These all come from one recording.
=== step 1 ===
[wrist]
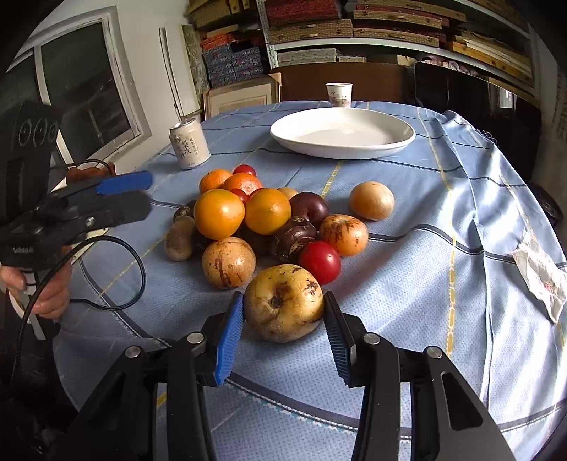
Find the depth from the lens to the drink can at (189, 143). I'd say 34.7 cm.
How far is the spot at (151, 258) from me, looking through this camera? It's about 21.1 cm away.
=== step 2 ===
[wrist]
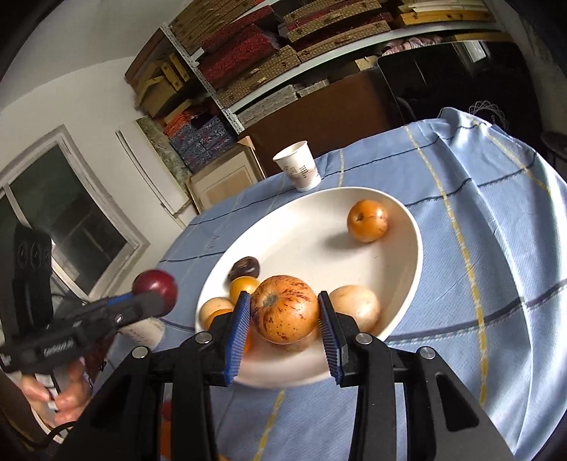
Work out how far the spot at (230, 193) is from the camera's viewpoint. Depth: 144.2 cm.
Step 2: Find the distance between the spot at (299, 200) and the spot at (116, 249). Just about 143.4 cm.
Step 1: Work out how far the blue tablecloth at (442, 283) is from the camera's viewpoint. It's about 13.9 cm away.
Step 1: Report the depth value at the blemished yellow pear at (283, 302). Maybe 10.5 cm.
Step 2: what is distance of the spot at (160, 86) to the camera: Approximately 117.4 cm.
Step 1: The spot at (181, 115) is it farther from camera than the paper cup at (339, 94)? Yes
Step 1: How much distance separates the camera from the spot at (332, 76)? Somewhere near 110.0 cm.
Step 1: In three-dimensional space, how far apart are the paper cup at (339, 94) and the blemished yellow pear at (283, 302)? About 57.2 cm apart.
